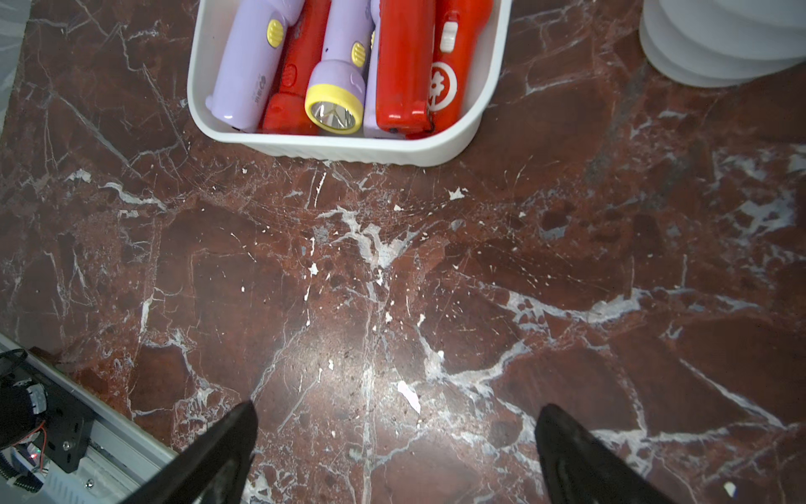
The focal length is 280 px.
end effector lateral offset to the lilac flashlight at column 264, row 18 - 0.10 m left
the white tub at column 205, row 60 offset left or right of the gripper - 0.16 m left
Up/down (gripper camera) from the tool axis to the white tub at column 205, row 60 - Up
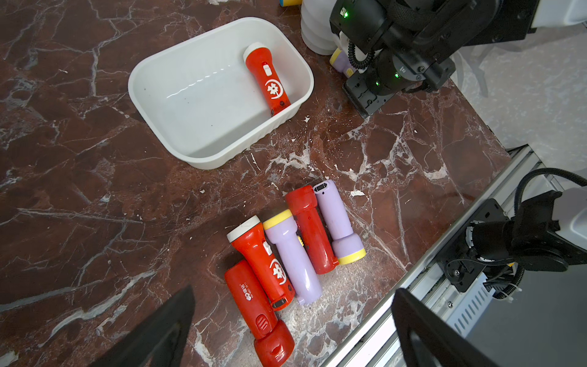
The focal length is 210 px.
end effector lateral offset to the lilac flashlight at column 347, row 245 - 0.08 m right
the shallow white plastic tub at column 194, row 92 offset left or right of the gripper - 0.16 m left
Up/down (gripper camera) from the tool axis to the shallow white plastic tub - Up
